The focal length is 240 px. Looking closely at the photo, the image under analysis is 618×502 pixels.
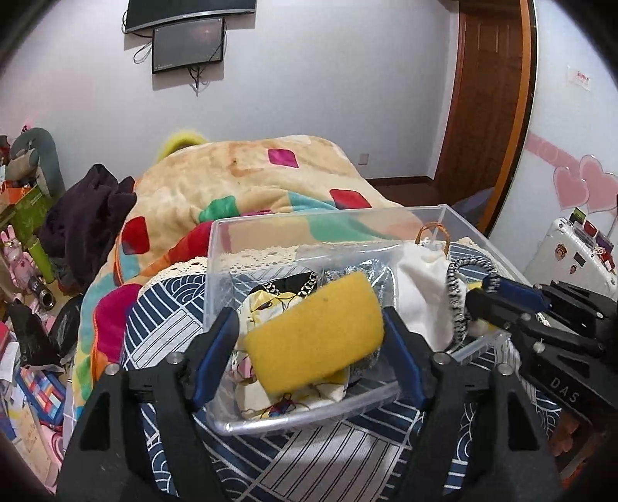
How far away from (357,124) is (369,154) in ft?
0.957

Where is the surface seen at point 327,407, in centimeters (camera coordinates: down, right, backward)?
(6.6, 0.8, -8.3)

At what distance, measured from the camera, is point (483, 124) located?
132.5 centimetres

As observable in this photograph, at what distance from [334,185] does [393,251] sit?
1.520 ft

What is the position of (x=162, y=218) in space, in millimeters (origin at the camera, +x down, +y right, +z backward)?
(-71, -331, -457)

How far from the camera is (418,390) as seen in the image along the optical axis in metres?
0.062

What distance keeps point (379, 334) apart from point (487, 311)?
0.245 feet

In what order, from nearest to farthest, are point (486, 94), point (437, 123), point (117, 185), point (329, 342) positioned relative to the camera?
1. point (329, 342)
2. point (117, 185)
3. point (486, 94)
4. point (437, 123)

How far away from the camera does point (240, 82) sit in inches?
41.68

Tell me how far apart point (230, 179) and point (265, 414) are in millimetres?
552

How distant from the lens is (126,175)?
3.519 feet

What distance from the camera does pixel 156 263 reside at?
385 mm

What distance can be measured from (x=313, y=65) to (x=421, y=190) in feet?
4.753

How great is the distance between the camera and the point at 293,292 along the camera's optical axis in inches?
6.20

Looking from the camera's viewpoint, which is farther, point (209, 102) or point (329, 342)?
point (209, 102)

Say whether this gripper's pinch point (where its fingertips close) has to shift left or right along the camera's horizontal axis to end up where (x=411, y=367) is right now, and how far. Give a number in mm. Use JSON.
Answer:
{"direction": "right", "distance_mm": 36}

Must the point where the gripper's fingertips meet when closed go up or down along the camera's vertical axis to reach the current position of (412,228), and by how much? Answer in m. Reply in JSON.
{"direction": "up", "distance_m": 0.058}

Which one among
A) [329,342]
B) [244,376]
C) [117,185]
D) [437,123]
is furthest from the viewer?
[437,123]

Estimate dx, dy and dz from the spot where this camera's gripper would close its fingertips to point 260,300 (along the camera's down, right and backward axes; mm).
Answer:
(-4, -30, -12)

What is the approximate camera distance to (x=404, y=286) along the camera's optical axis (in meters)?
0.145

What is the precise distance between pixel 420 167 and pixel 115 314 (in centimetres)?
240.4

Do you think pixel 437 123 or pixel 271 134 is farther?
pixel 437 123

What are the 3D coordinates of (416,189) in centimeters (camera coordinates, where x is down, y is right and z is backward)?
(-56.9, 100.1, -201.8)

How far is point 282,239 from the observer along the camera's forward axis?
0.213 m

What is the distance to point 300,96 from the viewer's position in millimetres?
1249

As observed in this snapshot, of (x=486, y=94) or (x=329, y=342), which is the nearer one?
(x=329, y=342)

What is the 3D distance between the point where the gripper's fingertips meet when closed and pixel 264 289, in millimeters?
39
